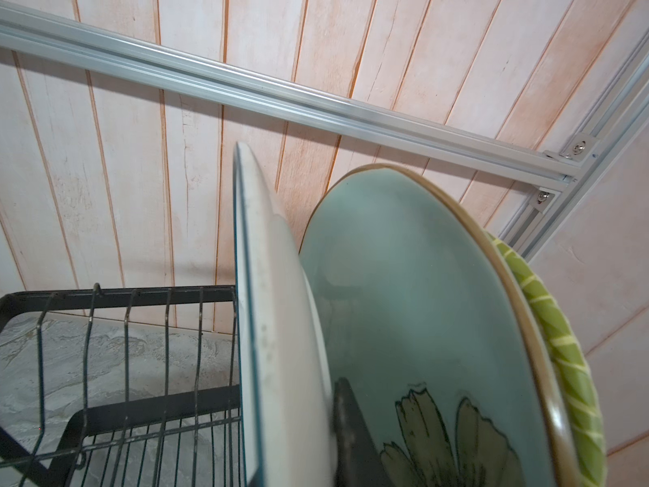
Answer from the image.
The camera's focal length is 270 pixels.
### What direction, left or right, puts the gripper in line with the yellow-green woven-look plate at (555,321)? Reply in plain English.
Relative to the end effector, the yellow-green woven-look plate at (555,321) falls on the right.

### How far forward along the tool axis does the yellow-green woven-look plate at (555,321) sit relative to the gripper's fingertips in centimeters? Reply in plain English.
Moving straight along its axis, the tool tip reaches the level of the yellow-green woven-look plate at (555,321) after 1.7 centimeters.

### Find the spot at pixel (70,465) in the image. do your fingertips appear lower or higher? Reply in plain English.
In the image, the fingertips appear higher than the spot at pixel (70,465).

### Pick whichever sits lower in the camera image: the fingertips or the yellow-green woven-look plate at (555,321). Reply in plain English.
The fingertips are lower in the camera image.

